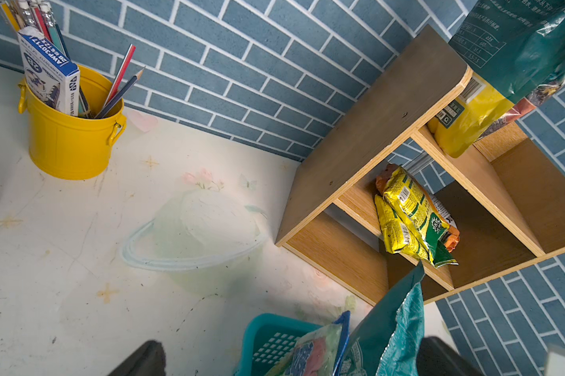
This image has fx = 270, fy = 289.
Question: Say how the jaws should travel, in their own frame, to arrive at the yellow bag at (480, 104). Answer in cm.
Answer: 22.8cm to the right / 3.0cm up / 26.8cm forward

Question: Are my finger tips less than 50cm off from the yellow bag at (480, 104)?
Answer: yep

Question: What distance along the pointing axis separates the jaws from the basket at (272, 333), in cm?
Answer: 16.4cm

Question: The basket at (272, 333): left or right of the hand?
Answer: left

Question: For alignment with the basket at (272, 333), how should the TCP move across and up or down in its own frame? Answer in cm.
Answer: 2.5cm to the left / 21.9cm down

